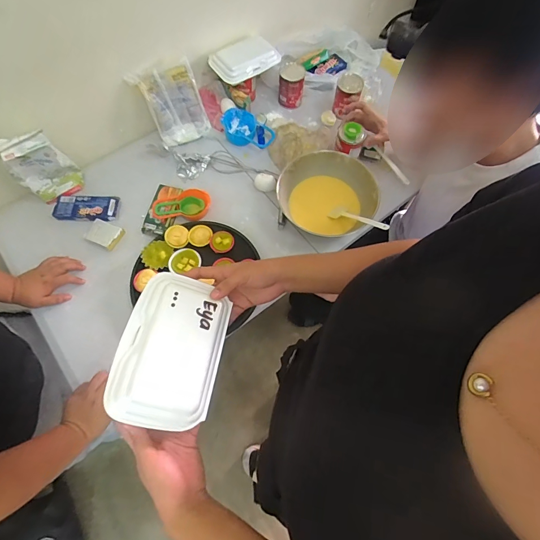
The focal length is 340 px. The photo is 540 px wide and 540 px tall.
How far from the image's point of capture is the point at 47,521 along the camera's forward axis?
107.5cm

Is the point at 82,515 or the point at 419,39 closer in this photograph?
the point at 419,39

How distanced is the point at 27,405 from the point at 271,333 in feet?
2.743

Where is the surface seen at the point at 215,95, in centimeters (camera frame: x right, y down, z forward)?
(-14.5, -46.5, 90.7)

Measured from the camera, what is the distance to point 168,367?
41.0 cm

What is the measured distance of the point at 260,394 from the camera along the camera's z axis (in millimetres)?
1282

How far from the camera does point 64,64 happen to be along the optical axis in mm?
750

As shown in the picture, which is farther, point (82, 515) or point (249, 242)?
point (82, 515)

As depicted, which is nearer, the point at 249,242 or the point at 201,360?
the point at 201,360

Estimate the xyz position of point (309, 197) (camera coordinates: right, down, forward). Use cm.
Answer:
(9.7, -17.6, 82.2)

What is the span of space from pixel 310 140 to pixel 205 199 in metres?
0.319

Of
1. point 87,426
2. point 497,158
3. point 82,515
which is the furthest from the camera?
point 82,515

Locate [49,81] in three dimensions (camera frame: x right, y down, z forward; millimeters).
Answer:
(-480, -412, 761)

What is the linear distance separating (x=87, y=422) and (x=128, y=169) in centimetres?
56.6

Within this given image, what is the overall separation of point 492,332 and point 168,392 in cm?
33.1

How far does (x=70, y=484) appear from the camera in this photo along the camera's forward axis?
118.1 cm

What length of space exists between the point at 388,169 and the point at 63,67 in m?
0.780

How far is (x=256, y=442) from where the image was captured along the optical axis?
1.267 m

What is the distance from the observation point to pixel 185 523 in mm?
386

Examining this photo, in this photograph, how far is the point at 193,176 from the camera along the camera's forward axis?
870mm

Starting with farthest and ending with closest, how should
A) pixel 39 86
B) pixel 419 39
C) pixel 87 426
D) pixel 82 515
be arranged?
pixel 82 515 > pixel 39 86 > pixel 87 426 > pixel 419 39

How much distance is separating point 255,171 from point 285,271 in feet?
1.537

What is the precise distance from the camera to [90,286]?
780 millimetres
